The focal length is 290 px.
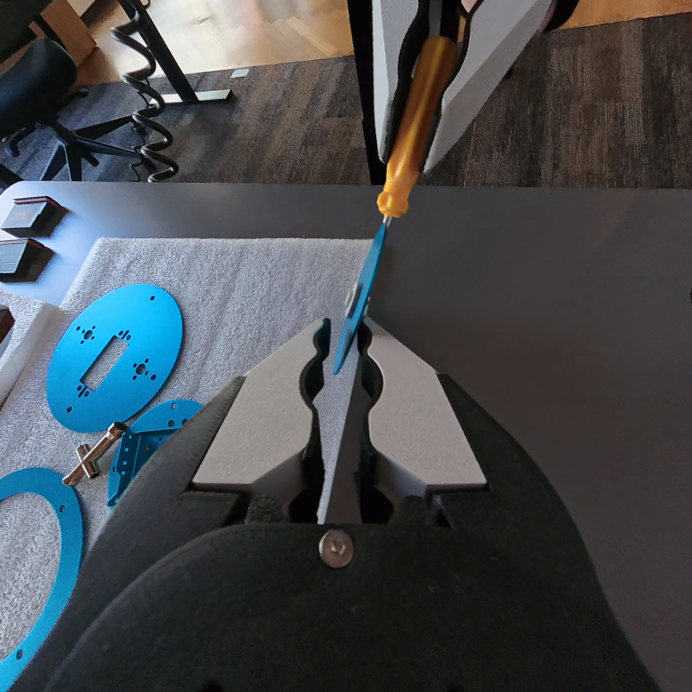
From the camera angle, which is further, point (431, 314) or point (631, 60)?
point (631, 60)

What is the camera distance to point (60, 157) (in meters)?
1.50

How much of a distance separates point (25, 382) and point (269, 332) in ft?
0.70

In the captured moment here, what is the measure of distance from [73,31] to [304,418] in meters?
3.69

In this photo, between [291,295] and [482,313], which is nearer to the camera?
[482,313]

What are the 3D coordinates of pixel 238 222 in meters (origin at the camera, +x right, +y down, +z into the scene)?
(-0.094, -0.107, 0.252)

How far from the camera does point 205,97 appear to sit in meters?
1.65

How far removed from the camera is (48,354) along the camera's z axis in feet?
0.79

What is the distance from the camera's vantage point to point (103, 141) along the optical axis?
1753 millimetres

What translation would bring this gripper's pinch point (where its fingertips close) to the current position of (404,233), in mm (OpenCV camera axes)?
(43, -67, 57)

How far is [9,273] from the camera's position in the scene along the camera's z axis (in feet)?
0.94

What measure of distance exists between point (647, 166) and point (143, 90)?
4.635 feet

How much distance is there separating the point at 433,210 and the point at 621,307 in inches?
5.05

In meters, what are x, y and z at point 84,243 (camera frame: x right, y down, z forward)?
(-0.261, -0.102, 0.289)

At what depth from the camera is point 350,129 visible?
4.342 ft

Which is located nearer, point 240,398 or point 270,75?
point 240,398

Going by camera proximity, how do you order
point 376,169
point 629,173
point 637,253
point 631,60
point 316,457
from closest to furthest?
point 316,457 < point 637,253 < point 376,169 < point 629,173 < point 631,60

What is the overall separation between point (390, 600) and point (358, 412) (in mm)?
126

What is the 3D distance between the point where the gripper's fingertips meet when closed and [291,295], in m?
0.07

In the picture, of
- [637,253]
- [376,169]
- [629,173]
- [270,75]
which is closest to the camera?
[637,253]

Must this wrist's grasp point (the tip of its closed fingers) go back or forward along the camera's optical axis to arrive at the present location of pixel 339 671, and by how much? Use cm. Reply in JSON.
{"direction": "back", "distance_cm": 11.5}

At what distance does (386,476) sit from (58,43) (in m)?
2.25

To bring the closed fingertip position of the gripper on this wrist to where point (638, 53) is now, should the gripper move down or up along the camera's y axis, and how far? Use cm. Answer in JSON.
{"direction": "up", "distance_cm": 113.0}

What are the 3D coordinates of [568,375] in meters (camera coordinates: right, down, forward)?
(0.119, 0.015, 0.155)

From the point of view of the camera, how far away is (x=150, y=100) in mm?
1807

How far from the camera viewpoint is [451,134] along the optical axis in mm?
128

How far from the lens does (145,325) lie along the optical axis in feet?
0.74
